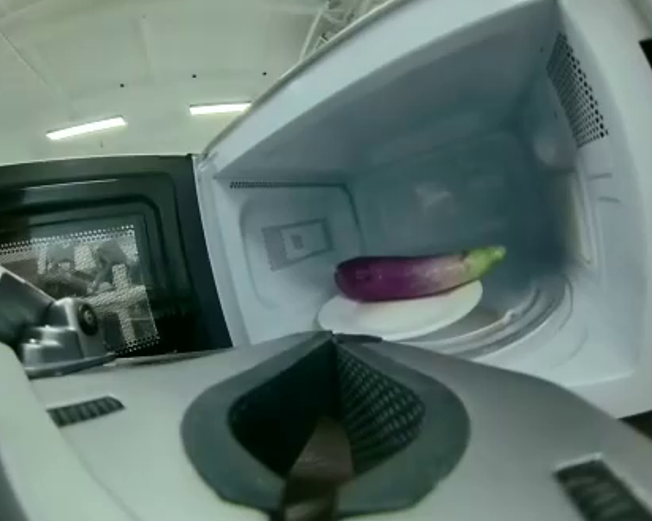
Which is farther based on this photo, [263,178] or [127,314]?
[263,178]

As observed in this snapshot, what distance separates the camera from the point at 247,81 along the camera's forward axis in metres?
2.887

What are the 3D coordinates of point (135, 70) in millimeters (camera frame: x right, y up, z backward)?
(-2574, 2337, -2018)

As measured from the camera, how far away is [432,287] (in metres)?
0.199

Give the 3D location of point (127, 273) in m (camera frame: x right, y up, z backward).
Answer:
(-0.172, -0.018, -0.178)

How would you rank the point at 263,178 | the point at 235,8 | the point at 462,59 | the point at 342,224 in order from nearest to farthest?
the point at 462,59 → the point at 263,178 → the point at 342,224 → the point at 235,8

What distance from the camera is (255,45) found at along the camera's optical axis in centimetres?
225.2

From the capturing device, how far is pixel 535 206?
0.241 meters

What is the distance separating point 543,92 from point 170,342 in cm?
35.3

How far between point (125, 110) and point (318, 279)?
436.5 cm

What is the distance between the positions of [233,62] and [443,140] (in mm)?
3641

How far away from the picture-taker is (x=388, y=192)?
368 millimetres

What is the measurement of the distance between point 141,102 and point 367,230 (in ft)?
13.850

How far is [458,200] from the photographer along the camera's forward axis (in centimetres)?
30.7

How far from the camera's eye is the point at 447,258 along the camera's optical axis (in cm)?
19.7

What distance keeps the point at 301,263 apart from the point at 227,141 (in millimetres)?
190

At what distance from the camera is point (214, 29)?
6.014ft

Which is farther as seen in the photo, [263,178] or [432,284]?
[263,178]

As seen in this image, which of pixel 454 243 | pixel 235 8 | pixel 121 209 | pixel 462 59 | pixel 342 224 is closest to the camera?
pixel 462 59

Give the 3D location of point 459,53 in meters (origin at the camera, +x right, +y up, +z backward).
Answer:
(0.068, 0.101, -0.081)

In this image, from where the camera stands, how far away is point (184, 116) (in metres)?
3.031

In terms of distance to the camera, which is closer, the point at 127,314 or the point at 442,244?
the point at 127,314

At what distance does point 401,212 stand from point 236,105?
360.7 cm
